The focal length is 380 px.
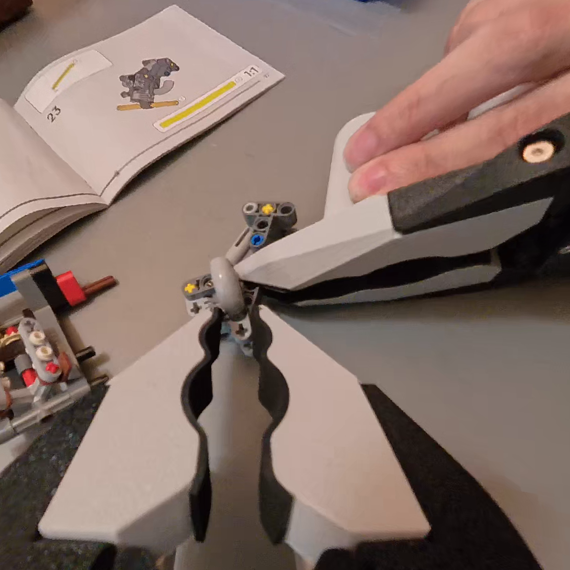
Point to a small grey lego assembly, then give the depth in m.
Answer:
(223, 291), 0.137 m

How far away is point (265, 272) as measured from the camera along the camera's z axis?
151mm

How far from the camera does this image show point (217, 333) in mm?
133

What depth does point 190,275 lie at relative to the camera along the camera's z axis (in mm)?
189

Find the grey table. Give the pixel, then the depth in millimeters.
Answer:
(475, 391), 167 millimeters

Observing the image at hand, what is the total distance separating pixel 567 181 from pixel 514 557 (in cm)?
9.2

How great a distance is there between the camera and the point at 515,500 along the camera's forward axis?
0.480 feet

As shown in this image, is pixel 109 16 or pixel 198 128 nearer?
pixel 198 128

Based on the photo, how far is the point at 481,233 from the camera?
132 millimetres

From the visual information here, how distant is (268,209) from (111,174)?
10.4cm

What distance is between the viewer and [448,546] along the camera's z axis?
0.195 feet

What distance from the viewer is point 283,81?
259 millimetres

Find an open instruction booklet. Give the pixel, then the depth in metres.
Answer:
(27, 158), 0.201 metres

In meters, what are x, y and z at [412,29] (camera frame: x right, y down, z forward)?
(0.075, -0.152, 0.283)

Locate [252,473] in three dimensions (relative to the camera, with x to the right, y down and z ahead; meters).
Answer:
(-0.014, 0.077, 0.144)

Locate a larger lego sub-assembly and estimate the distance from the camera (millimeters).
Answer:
[2,356], 150 millimeters

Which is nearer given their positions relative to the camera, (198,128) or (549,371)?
(549,371)

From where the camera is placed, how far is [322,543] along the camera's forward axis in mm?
62

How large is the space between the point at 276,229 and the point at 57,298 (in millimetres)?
104

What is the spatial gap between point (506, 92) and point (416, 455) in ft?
0.377
